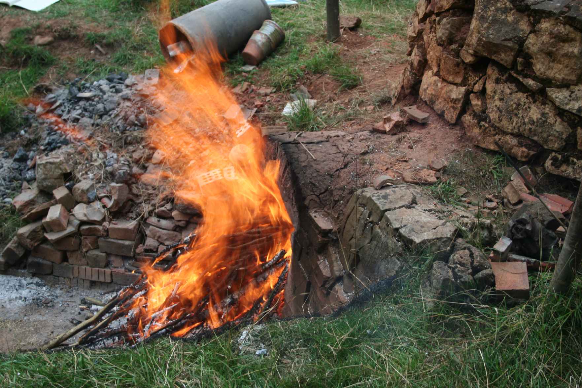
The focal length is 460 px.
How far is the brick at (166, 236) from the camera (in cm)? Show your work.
Endpoints: (145, 230), (181, 239)
Real span ≈ 39.9 cm
Apparent span = √((181 − 145)² + (239 − 230)²) = 37 px
Depth = focal length × real span / apparent span = 460 × 39.9 / 37 = 496.1 cm
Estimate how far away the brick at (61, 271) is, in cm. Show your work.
Endpoints: (52, 269), (72, 271)
Real span ≈ 22.5 cm
Apparent span = √((72 − 52)² + (271 − 269)²) = 20 px
Depth = focal length × real span / apparent span = 460 × 22.5 / 20 = 517.5 cm
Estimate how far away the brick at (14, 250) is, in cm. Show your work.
Endpoints: (21, 243), (4, 261)
Real span ≈ 26.7 cm
Apparent span = √((21 − 4)² + (261 − 243)²) = 25 px
Depth = focal length × real span / apparent span = 460 × 26.7 / 25 = 491.3 cm
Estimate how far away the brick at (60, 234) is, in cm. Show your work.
Endpoints: (48, 240), (78, 220)
Real span ≈ 39.2 cm
Apparent span = √((78 − 48)² + (240 − 220)²) = 36 px
Depth = focal length × real span / apparent span = 460 × 39.2 / 36 = 500.9 cm
